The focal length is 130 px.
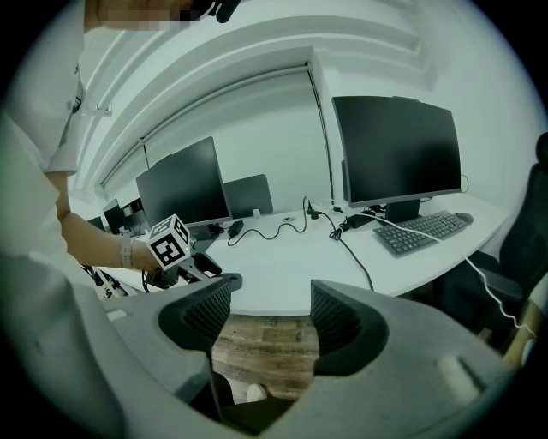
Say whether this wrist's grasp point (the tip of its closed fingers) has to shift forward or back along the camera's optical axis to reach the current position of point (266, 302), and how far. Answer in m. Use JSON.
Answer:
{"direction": "forward", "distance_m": 0.153}

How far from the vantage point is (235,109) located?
791mm

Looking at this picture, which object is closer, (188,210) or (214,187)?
(214,187)

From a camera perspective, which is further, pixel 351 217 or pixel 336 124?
pixel 336 124

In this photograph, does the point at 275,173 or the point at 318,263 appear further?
the point at 275,173

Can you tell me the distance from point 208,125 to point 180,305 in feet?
3.97

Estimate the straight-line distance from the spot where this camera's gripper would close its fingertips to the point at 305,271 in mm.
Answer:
253

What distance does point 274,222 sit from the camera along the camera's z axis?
68.1 cm

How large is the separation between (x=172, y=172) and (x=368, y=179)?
710 millimetres

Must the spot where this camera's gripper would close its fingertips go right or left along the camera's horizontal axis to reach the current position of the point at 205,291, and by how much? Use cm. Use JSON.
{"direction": "left", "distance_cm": 3.0}

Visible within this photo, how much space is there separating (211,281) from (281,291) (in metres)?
0.25

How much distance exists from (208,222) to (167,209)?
0.24m

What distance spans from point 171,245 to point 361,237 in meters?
0.53

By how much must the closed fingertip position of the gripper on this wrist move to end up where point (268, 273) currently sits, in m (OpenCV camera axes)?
(-0.001, 0.103, 0.240)

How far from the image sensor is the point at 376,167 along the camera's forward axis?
0.29 meters

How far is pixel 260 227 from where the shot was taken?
652mm

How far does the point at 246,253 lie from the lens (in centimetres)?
46.3

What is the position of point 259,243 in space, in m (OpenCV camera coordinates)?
(-0.045, 0.104, 0.506)

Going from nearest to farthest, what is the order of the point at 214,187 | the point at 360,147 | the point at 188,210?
the point at 360,147, the point at 214,187, the point at 188,210

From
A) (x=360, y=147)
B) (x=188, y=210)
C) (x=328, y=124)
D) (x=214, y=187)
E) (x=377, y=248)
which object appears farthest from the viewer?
(x=328, y=124)

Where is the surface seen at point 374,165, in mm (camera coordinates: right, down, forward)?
(286, -143, 289)

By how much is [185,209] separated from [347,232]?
0.66 meters

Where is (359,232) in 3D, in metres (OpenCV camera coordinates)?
(0.318, 0.055, 0.415)

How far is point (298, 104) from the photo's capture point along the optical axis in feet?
2.42

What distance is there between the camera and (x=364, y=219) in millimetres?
453

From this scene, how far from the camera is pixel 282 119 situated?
2.598 feet

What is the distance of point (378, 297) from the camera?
0.164 ft
